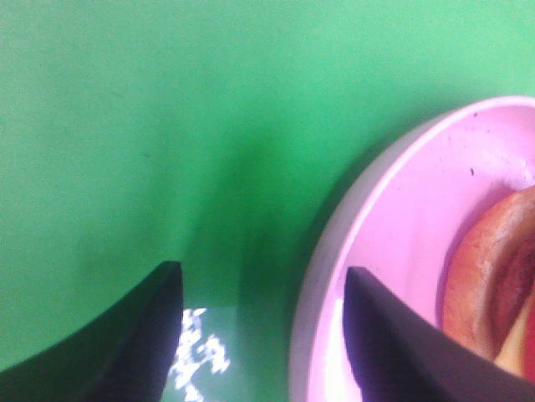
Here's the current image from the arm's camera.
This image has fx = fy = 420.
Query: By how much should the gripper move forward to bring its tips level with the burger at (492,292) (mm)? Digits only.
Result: 42
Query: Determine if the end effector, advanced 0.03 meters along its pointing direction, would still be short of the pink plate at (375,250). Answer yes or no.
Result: Yes
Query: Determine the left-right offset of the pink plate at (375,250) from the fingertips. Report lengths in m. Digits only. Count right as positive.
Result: 0.043
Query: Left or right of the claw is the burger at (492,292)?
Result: right
